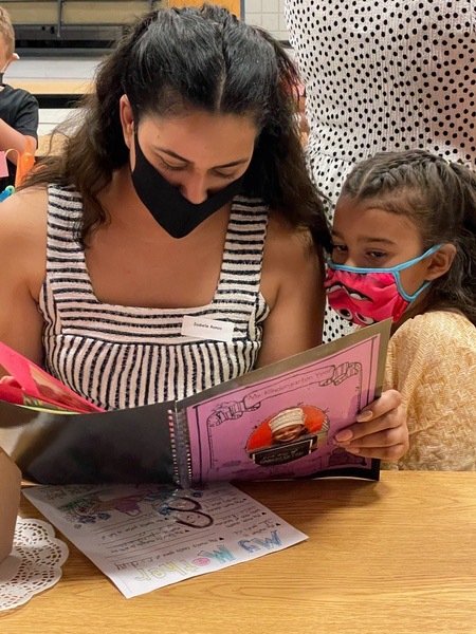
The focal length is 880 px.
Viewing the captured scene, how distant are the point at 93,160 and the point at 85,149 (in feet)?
0.09

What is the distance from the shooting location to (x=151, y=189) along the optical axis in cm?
139

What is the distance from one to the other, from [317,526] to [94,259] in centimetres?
59

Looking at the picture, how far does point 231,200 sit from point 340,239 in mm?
233

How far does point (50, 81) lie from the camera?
5.96 m

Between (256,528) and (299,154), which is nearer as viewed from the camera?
(256,528)

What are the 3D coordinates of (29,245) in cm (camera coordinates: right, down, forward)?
(-35, -12, 148)

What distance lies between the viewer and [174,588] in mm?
1132

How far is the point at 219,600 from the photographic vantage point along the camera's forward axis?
3.63ft

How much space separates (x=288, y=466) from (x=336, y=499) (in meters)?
0.09

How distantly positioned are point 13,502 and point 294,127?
31.4 inches

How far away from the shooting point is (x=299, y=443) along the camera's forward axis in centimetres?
132

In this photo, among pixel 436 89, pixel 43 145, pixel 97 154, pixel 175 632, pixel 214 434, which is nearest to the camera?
pixel 175 632

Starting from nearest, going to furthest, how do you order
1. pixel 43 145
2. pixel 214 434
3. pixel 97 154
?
pixel 214 434, pixel 97 154, pixel 43 145

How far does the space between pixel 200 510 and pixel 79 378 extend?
0.35 m

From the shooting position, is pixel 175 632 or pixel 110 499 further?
pixel 110 499

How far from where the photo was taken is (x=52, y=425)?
3.81 feet

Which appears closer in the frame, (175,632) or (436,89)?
(175,632)

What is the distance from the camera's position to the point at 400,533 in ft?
4.18

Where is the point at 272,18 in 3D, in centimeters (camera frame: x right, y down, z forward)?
(24, -206, 607)

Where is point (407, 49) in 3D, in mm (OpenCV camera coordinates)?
(332, -524, 1718)

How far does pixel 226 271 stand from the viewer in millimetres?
1530

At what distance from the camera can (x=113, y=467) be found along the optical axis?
4.21 feet
